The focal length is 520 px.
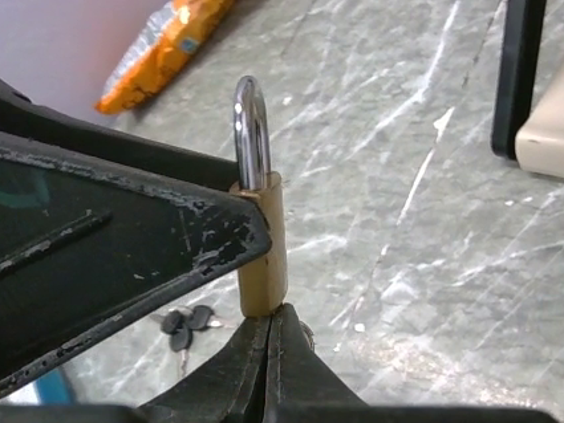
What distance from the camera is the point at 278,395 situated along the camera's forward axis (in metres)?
0.080

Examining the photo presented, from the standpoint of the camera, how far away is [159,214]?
116 mm

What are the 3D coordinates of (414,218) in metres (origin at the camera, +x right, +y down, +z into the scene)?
(0.090, 0.005, 0.353)

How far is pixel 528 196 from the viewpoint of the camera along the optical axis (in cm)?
31.1

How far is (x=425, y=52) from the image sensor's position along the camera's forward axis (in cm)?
43.0

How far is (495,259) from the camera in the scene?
0.304 meters

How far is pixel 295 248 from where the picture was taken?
0.407 metres

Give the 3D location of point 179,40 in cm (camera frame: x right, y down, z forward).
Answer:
(-12.1, -20.3, 63.8)

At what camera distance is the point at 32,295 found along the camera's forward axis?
11.7 cm

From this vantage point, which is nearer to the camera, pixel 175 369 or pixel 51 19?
pixel 175 369

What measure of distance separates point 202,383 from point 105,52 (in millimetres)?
753

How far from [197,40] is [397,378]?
499mm

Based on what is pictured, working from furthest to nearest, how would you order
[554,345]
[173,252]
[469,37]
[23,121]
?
[469,37] → [554,345] → [23,121] → [173,252]

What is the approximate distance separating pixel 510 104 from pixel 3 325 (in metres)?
0.289

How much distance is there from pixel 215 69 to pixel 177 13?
7.9 centimetres

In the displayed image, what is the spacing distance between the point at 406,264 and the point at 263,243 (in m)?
0.239

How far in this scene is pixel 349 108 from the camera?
1.480ft

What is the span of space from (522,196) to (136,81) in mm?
495

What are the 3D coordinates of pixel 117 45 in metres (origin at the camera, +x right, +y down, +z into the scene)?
(-0.234, -0.236, 0.765)

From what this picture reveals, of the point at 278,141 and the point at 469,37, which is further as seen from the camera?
the point at 278,141

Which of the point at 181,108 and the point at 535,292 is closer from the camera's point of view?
the point at 535,292

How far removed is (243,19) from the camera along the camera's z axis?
0.656m

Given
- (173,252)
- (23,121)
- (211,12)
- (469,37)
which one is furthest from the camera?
(211,12)
